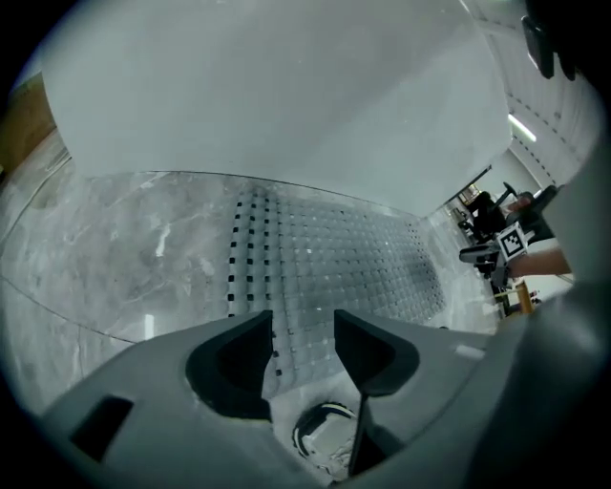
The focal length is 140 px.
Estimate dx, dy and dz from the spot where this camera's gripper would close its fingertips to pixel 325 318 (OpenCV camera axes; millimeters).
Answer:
(26, 81, 121)

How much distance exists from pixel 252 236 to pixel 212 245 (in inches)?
2.80

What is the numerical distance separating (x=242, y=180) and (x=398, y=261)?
0.468 meters

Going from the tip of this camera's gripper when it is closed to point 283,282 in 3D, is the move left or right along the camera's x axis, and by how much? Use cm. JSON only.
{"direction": "left", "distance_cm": 4.6}

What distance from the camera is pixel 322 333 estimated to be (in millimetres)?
216

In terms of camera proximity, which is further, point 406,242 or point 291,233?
point 406,242

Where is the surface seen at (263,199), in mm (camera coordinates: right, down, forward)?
(-90, -91, 299)

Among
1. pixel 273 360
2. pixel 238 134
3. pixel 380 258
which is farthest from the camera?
pixel 380 258

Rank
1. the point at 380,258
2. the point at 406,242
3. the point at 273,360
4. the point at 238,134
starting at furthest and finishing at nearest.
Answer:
the point at 406,242
the point at 380,258
the point at 238,134
the point at 273,360

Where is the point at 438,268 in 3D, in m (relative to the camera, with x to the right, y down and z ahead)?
(0.563, 0.117, 0.475)

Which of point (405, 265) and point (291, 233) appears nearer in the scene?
point (291, 233)

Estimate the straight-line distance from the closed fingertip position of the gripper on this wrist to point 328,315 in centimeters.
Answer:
15.1

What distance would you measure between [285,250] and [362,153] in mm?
302

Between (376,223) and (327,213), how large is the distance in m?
0.175

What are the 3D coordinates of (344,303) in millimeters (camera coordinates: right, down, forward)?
(74, 118, 257)

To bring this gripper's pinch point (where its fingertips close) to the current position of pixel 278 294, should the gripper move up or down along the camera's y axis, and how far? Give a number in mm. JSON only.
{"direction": "down", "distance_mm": 33}

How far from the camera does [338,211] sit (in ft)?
1.214

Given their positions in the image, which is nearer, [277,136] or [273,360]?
[273,360]

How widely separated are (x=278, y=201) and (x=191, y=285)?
23.1 centimetres

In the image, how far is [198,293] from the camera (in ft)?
0.582

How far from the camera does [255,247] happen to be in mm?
243

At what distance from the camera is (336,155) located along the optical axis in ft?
1.023

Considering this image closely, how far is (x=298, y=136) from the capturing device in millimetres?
260

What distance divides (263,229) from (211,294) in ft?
0.470

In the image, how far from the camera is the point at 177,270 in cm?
17.8

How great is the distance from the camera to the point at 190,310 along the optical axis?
16.3 cm

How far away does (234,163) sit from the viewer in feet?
0.915
